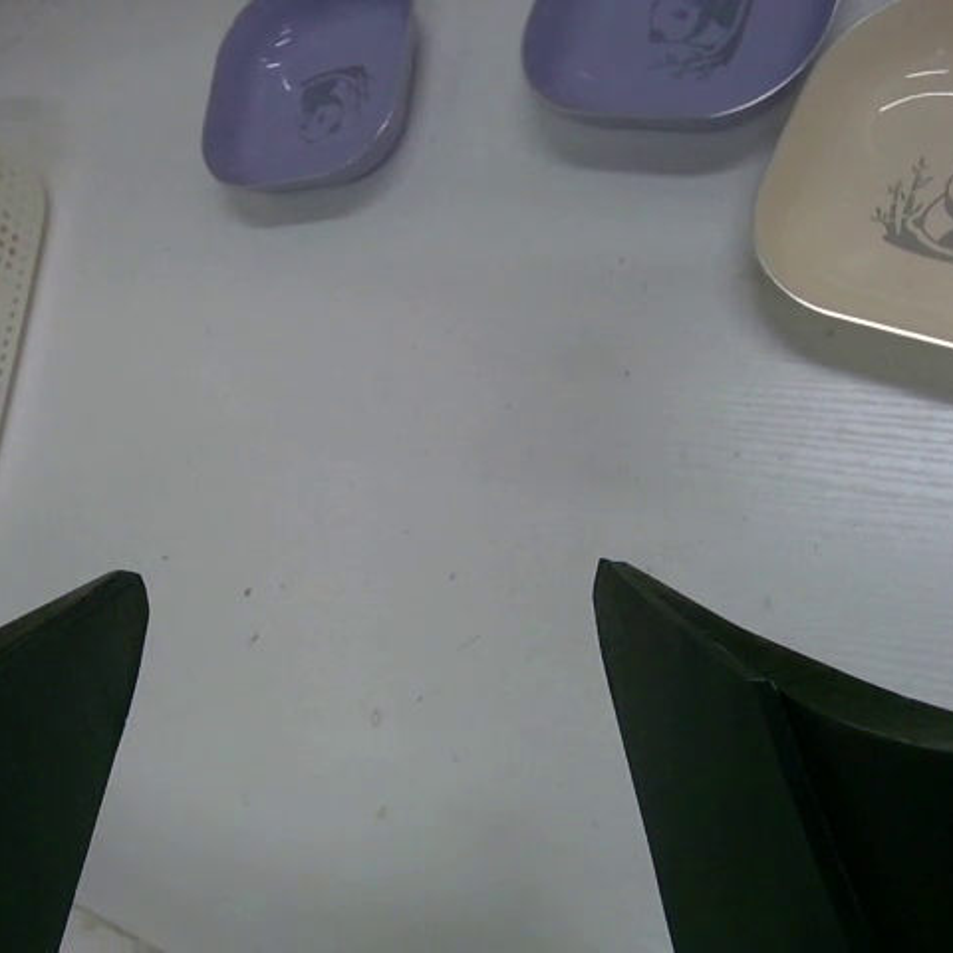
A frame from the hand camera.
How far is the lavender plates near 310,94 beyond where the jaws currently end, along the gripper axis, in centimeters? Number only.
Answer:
42.8
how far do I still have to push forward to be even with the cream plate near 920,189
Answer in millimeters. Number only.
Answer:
222
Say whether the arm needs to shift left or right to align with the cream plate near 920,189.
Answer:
right
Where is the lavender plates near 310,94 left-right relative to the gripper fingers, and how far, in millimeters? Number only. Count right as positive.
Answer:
-48
